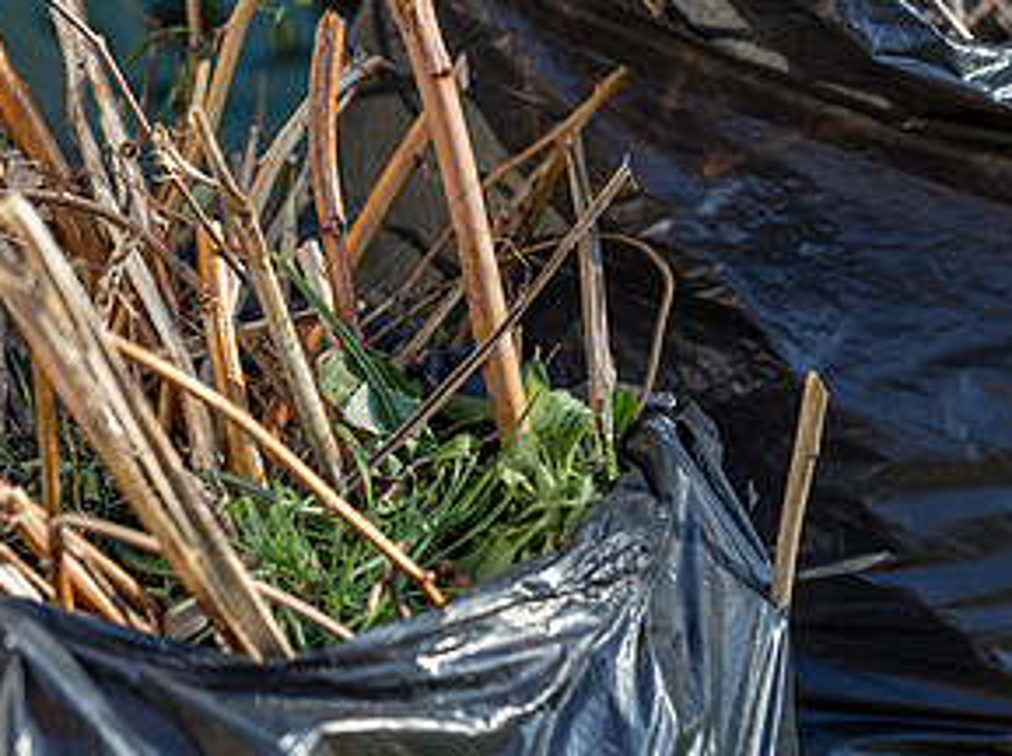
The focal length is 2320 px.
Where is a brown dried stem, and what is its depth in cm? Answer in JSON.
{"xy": [460, 187], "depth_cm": 109.6}
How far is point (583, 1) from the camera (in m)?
1.399
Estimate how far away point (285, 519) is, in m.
1.050
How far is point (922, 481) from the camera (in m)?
1.349
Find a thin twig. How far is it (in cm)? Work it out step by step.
Pixel: (800, 488)
Edges: (779, 607), (817, 372)
Size in the image = √((817 − 779)² + (607 − 372)²) = 238 px
Physical size ≈ 10.8 cm
Depth = focal length × physical size / size in the image = 2320 × 10.8 / 238 = 105.3 cm
